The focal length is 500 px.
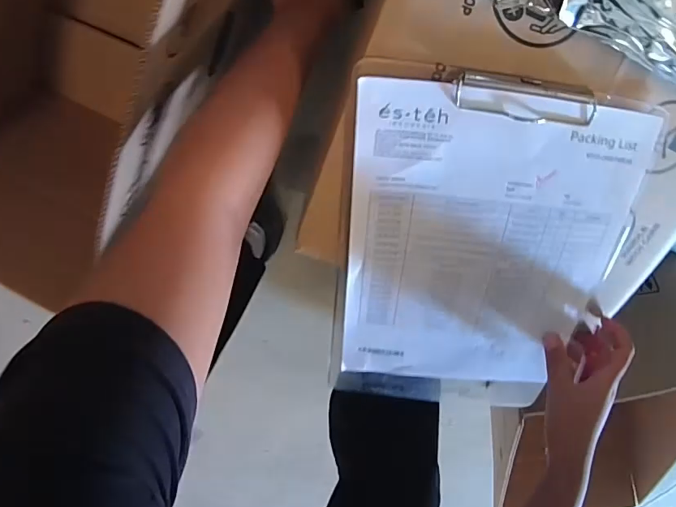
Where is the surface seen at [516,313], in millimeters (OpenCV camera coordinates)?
(153, 54, 413)

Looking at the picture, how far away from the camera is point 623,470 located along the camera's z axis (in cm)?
92.2

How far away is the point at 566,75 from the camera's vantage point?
0.274 meters

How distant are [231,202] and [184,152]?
0.144 ft

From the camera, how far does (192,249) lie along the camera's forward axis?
0.252m

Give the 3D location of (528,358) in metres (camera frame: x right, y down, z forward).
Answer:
(0.183, 0.105, 0.453)

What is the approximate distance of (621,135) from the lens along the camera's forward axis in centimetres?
29.4

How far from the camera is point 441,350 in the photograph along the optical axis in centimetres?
45.3

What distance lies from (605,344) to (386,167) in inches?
10.96

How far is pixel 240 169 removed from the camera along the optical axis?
29.1 cm

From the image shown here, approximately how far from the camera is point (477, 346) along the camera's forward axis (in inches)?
17.50

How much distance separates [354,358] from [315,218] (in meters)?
0.164

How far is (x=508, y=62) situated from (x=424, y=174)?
0.317 feet

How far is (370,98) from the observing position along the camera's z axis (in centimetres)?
30.3

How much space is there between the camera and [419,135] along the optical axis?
0.318 metres

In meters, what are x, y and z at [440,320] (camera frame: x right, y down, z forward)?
(0.089, 0.059, 0.426)

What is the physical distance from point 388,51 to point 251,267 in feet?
1.709
